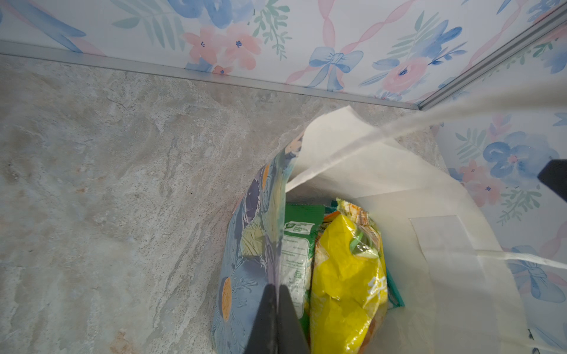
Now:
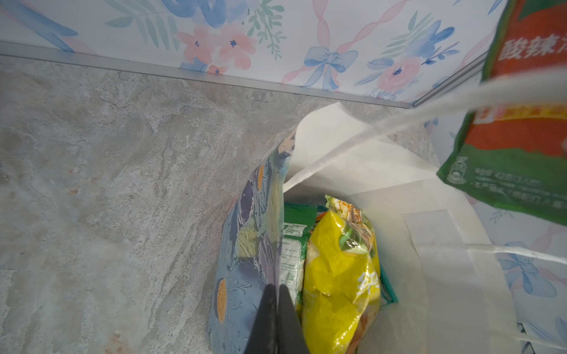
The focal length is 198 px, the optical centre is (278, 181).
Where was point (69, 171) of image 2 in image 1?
[76, 170]
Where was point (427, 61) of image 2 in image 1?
[433, 61]
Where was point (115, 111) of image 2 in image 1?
[122, 111]
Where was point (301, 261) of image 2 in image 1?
[309, 259]
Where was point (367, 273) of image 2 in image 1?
[377, 277]
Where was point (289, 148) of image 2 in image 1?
[296, 150]
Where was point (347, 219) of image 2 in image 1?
[356, 222]
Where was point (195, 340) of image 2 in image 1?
[199, 340]
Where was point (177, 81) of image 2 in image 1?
[183, 82]
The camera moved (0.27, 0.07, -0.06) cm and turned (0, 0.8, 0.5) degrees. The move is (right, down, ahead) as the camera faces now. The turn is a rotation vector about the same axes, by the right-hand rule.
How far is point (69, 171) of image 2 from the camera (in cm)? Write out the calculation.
Same point in image 1: (76, 170)
Lens distortion: small
Without the rotation = (76, 170) rotated by (0, -0.8, -0.5) degrees = (70, 172)
Parallax in x = 70 - 69 = 1 px, too small to triangulate
Depth by eye ≈ 27.0 cm
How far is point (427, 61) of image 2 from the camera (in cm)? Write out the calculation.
Same point in image 1: (433, 61)
Lens distortion: small, but non-square pixels can throw off triangulation
Depth by eye ≈ 58.3 cm
